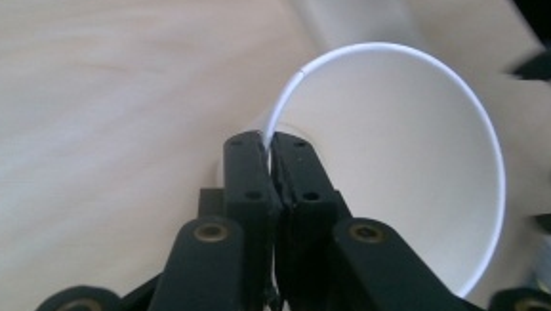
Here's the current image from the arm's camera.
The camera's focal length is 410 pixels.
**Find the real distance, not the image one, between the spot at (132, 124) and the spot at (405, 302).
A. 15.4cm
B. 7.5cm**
A. 15.4cm

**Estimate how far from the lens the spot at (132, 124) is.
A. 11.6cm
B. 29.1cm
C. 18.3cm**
C. 18.3cm

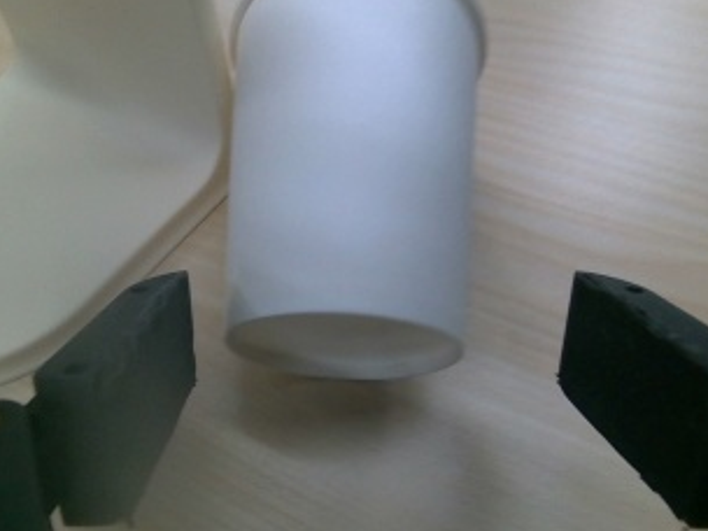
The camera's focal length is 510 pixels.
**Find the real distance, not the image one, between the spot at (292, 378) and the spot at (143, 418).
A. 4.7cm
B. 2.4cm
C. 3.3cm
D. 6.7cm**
D. 6.7cm

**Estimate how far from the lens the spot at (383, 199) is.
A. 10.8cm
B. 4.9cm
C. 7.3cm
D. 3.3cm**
A. 10.8cm

